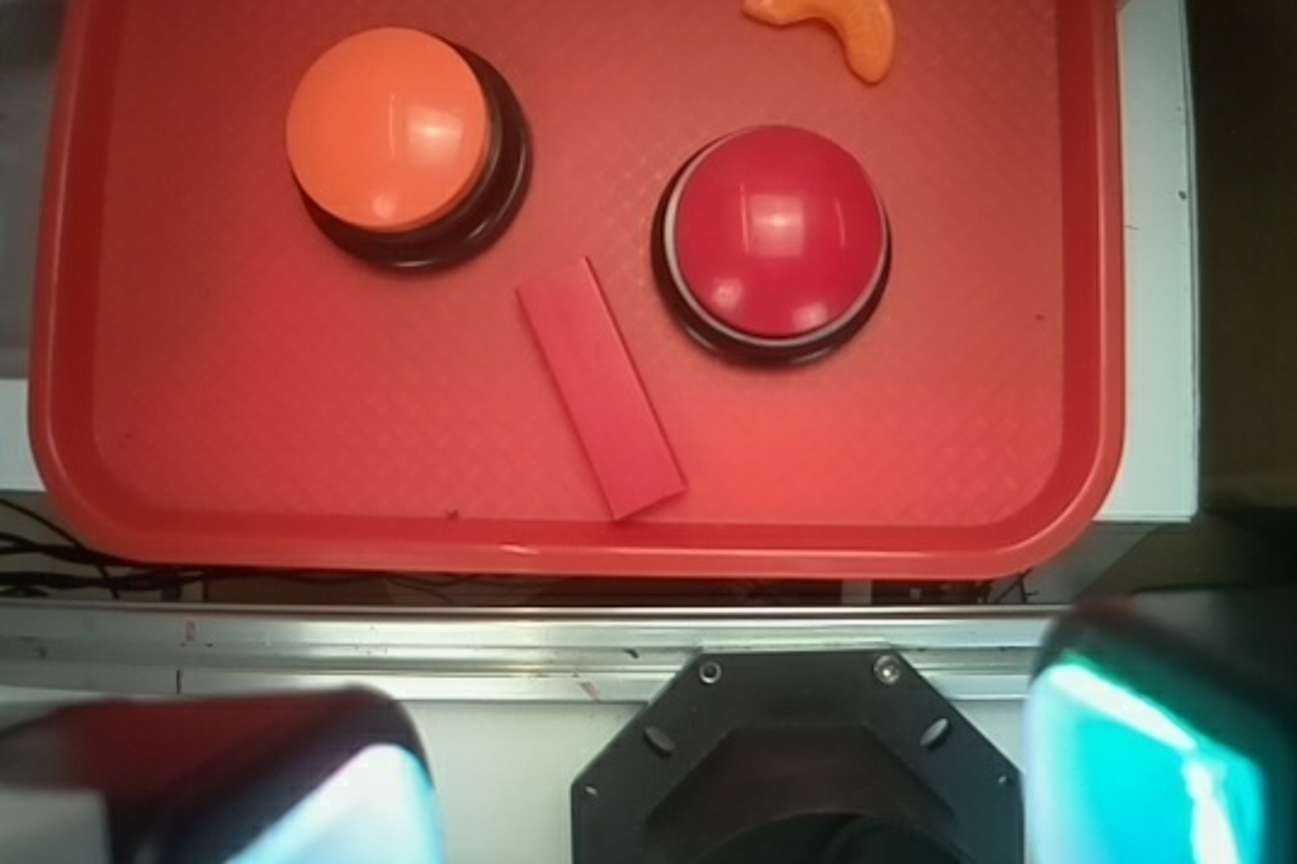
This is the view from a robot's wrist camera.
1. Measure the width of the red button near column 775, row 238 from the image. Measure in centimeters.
8 cm.
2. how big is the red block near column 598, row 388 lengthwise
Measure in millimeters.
89 mm.
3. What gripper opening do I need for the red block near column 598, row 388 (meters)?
0.03 m.
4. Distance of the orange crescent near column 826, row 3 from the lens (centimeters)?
29 cm.
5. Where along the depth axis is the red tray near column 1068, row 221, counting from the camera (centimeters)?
30 cm.
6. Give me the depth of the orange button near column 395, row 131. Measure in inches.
10 in.
